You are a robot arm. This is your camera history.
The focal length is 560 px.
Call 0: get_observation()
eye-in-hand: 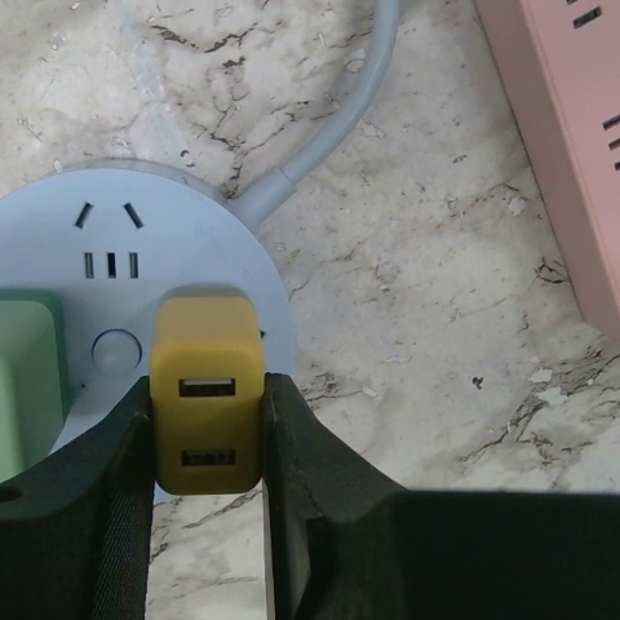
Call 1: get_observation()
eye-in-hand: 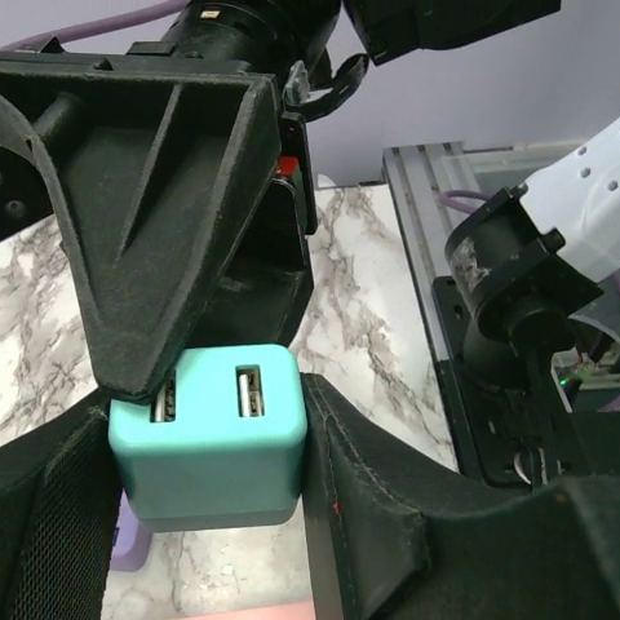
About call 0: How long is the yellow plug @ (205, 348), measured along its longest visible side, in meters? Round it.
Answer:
0.05 m.
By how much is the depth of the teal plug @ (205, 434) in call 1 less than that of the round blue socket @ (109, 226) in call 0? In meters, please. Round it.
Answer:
0.04 m.
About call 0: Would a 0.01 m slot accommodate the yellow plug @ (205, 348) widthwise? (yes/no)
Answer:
No.
